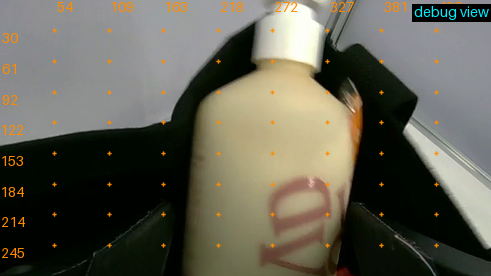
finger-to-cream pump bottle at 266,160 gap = 3.9 cm
